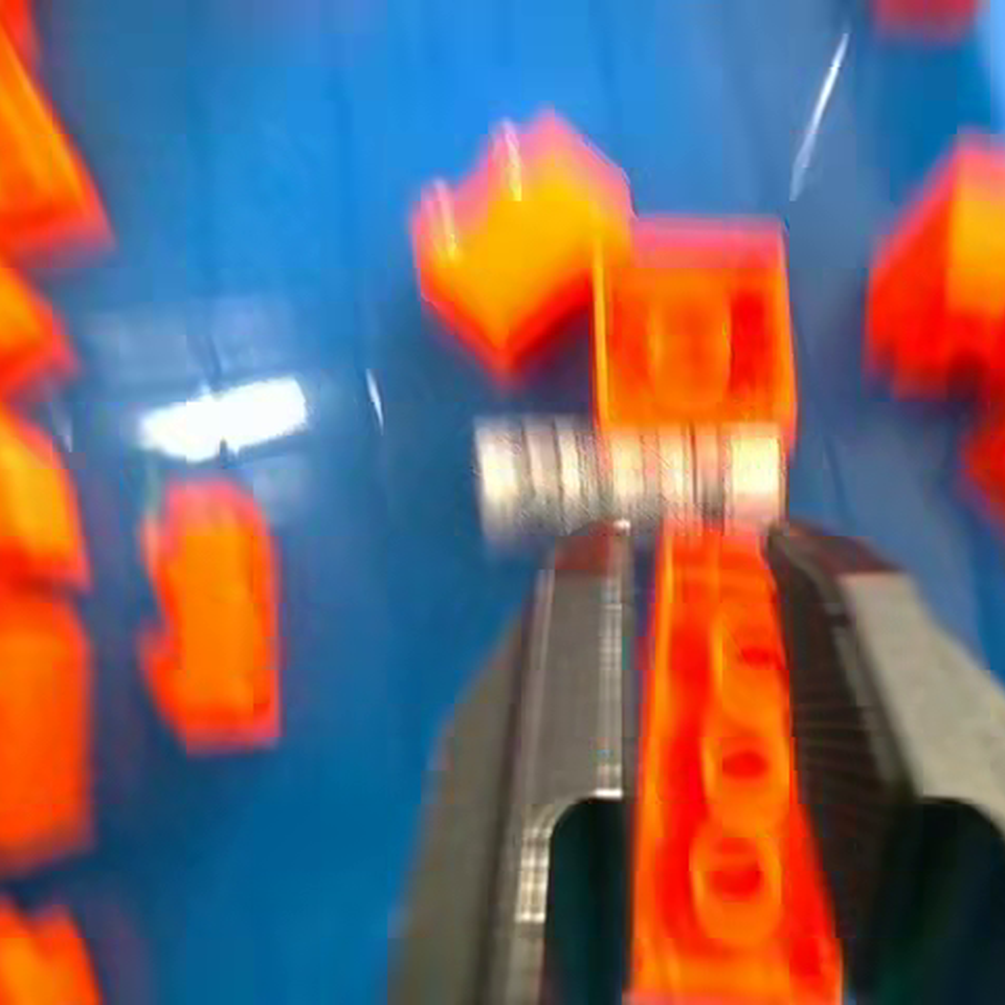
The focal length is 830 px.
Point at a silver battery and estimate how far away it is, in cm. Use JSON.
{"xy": [553, 476], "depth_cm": 13.4}
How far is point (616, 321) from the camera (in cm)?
14.0
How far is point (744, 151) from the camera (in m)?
0.163
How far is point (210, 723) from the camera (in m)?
0.121
